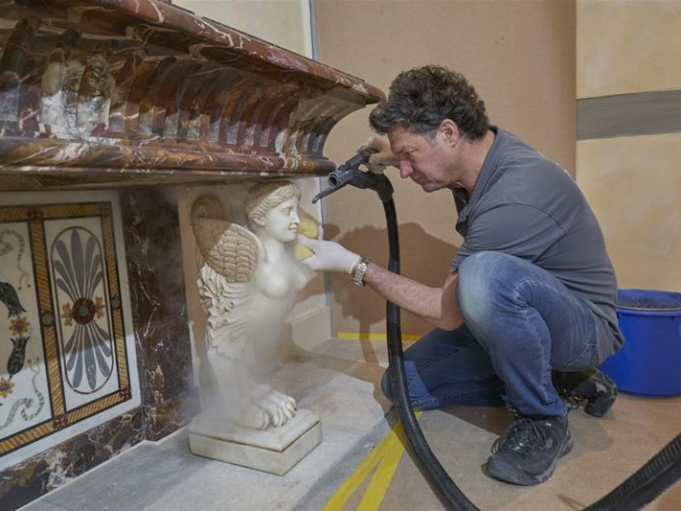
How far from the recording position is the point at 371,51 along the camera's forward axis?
7.73 ft

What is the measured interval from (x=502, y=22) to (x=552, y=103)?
410 millimetres

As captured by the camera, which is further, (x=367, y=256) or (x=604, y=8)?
(x=367, y=256)

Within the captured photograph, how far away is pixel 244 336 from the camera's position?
4.64 ft

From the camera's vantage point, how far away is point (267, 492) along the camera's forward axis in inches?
49.4

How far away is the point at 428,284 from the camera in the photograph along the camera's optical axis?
238cm

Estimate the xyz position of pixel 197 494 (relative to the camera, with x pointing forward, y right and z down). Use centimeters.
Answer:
(126, -37, 62)

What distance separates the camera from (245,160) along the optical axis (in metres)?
1.07

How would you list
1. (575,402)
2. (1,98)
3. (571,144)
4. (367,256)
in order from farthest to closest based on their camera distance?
1. (367,256)
2. (571,144)
3. (575,402)
4. (1,98)

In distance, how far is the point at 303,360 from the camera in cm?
228

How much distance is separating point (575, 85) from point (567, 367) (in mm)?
1251

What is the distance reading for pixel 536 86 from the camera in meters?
2.13

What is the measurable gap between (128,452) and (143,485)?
21 centimetres

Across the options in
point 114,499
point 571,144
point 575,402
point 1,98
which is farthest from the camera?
point 571,144

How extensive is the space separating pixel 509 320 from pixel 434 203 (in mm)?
1157

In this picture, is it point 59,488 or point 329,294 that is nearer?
point 59,488

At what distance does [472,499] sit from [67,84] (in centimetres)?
124

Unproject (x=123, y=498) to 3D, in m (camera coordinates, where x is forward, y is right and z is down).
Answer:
(1.25, -0.56, 0.62)

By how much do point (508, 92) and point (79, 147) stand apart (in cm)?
190

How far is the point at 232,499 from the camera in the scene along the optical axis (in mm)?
1229

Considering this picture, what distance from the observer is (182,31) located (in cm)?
77

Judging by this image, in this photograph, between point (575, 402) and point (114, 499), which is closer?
point (114, 499)

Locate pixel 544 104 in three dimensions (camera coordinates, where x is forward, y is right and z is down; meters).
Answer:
(2.13, 0.88, -0.65)
